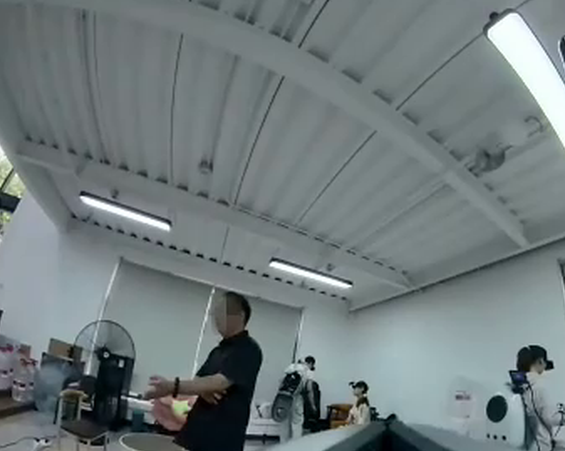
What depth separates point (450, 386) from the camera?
2.10 metres

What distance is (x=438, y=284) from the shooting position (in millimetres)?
3062

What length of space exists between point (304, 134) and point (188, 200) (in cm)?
156.8

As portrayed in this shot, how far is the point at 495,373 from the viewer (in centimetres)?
167.5

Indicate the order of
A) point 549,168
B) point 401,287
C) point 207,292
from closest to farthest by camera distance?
point 549,168 → point 401,287 → point 207,292

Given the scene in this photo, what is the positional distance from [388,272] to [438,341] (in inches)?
48.45

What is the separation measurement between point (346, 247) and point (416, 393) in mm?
2243

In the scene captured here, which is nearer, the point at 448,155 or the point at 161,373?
the point at 448,155

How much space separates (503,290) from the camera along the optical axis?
206.4cm

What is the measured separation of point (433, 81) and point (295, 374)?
3.81 m

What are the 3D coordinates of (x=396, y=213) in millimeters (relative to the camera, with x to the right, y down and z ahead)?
(1111, -160, 2414)

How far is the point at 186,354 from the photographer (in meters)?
3.88

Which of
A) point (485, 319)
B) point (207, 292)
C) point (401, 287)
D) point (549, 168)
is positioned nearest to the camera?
point (549, 168)

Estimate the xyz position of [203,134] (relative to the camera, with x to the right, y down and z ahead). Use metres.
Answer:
(-0.683, -0.770, 2.320)

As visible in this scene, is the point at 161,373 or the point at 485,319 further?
the point at 161,373

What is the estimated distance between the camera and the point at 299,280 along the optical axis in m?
4.59

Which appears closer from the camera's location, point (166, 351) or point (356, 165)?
point (356, 165)

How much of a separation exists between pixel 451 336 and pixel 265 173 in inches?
112.82

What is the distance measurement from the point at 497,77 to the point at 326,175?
152.6 cm

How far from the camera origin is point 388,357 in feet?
10.93

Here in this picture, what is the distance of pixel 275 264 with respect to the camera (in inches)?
127.06

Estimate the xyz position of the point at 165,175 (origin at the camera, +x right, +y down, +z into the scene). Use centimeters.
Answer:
(-125.5, -56.0, 290.2)

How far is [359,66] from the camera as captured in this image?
1489 millimetres
